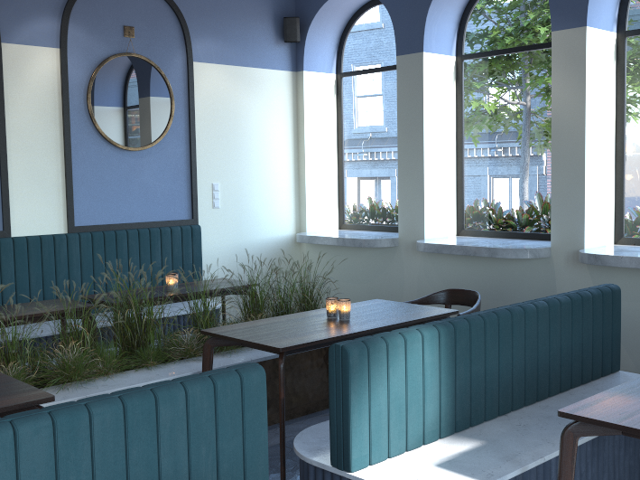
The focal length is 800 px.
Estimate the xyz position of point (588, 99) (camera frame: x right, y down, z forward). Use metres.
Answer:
(2.04, -1.06, 6.05)

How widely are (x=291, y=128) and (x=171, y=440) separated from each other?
6.13 meters

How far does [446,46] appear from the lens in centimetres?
735

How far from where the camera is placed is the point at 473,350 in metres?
3.60

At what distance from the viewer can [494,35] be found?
7.16 m

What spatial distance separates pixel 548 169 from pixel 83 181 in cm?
398

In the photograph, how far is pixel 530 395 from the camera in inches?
155

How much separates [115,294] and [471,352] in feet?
7.50

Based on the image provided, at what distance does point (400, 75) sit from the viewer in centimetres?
736

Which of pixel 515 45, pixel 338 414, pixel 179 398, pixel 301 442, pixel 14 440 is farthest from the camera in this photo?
pixel 515 45

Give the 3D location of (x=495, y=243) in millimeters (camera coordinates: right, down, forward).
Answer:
(1474, 30, 6711)

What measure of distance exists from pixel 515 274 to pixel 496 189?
1.00m

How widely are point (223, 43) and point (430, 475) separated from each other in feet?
18.4

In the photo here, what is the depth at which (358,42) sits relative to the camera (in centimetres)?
840

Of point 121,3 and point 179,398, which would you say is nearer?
point 179,398

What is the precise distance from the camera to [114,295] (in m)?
4.95

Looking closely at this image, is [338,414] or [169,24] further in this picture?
[169,24]

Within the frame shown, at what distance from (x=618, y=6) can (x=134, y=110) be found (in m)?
4.15

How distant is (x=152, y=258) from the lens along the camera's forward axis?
23.8 ft

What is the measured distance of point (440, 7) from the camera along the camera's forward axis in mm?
7148

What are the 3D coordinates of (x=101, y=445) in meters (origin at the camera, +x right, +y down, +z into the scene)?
(-0.64, 0.60, 2.37)

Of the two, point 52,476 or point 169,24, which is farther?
point 169,24

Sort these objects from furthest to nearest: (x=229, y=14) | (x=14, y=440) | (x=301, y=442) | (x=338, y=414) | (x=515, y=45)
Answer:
(x=229, y=14)
(x=515, y=45)
(x=301, y=442)
(x=338, y=414)
(x=14, y=440)
